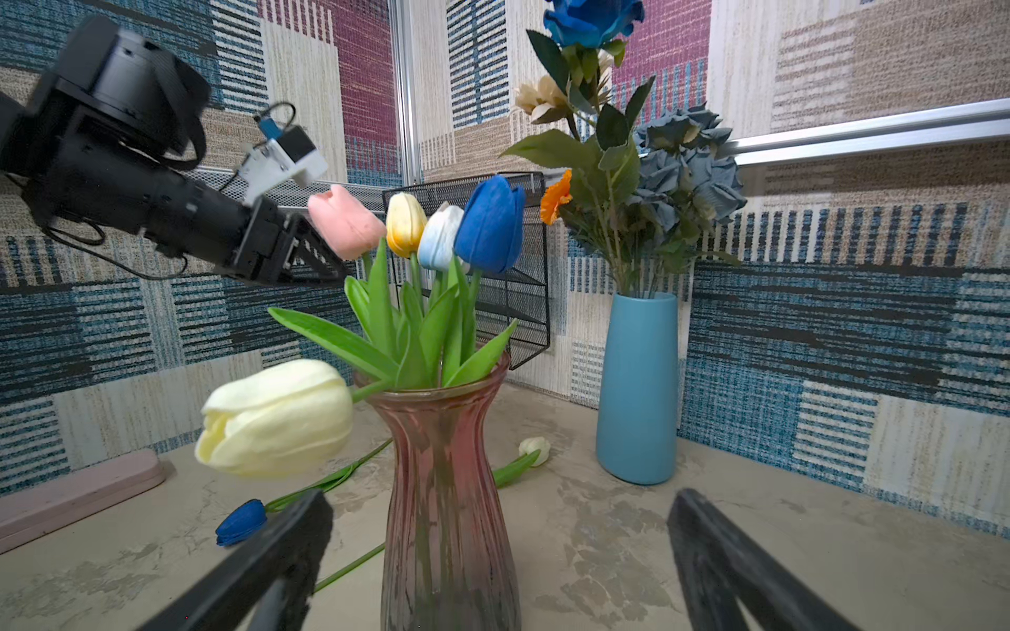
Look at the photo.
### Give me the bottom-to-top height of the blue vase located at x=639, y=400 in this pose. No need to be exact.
0.21 m

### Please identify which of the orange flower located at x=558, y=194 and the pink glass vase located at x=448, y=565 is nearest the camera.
the pink glass vase

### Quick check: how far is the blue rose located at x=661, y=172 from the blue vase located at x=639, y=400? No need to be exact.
0.25 m

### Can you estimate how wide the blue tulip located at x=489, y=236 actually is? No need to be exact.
0.03 m

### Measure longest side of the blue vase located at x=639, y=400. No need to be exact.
0.21 m

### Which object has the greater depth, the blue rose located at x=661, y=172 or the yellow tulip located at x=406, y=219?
the blue rose

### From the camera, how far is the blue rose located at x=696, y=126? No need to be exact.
0.41 m

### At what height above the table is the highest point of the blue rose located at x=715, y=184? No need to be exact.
0.37 m

